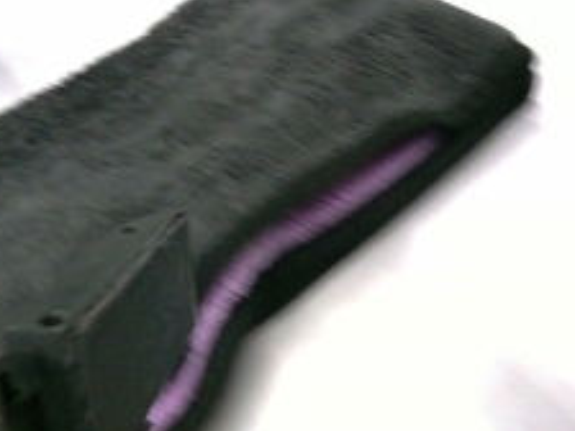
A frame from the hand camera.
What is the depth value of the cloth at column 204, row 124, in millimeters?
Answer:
198 millimeters
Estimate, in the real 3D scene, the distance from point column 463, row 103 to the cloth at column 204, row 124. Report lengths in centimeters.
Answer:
8.9 centimeters
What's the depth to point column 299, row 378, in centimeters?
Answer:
15.5 centimeters
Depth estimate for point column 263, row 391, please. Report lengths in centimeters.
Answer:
15.6 centimeters
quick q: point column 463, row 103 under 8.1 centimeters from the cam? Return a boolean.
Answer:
false
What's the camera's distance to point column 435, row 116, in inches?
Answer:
6.5 inches
